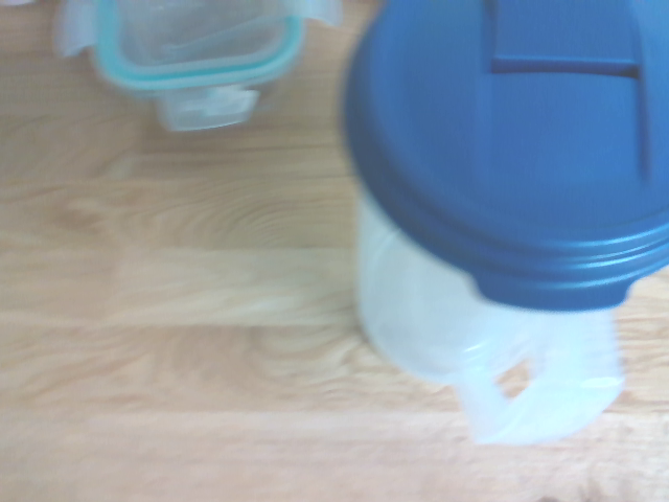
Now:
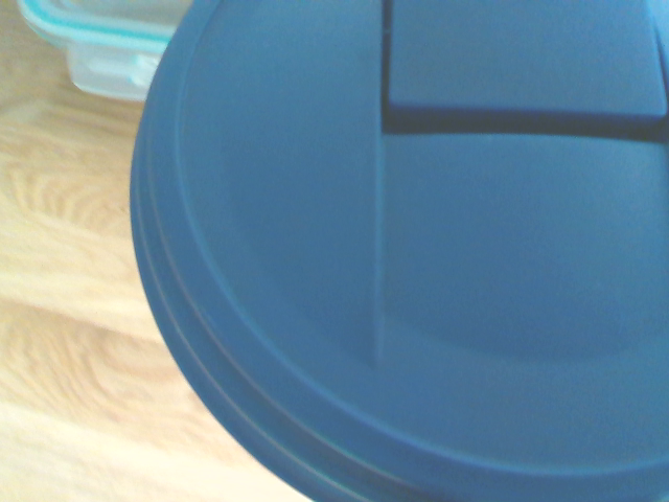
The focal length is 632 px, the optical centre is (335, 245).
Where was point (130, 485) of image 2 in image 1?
[321, 450]
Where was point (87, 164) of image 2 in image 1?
[189, 197]
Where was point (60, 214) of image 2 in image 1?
[183, 245]
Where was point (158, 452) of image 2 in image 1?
[334, 416]
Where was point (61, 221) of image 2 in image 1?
[185, 250]
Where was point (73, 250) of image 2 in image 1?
[204, 271]
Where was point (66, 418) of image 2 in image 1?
[248, 410]
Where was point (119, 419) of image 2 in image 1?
[293, 399]
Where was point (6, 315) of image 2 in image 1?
[168, 340]
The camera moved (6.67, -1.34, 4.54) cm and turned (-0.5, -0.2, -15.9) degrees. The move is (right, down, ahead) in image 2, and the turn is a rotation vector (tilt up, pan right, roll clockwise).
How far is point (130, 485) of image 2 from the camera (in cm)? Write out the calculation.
Same point in image 1: (321, 450)
Lens distortion: small
Corrected for the turn = (321, 450) rotated by (0.5, 0.2, 15.9) degrees = (269, 433)
Disparity in x = 269 - 130 = 139 px
Pixels from centre = 269 - 335 = -66 px
Depth = (focal length * move right - pixels from centre * move ahead) / disparity = (632 * 6.67 - (-66) * 4.54) / 139 = (4215.44 - (-299.64)) / 139 = 4515.08 / 139 = 32.5 cm
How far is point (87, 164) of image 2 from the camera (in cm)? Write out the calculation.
Same point in image 1: (189, 197)
Lens distortion: small
Corrected for the turn = (189, 197) rotated by (0.5, 0.2, 15.9) degrees = (211, 154)
Disparity in x = 211 - 87 = 124 px
Pixels from centre = 211 - 335 = -124 px
Depth = (focal length * move right - pixels from centre * move ahead) / disparity = (632 * 6.67 - (-124) * 4.54) / 124 = (4215.44 - (-562.96)) / 124 = 4778.4 / 124 = 38.5 cm
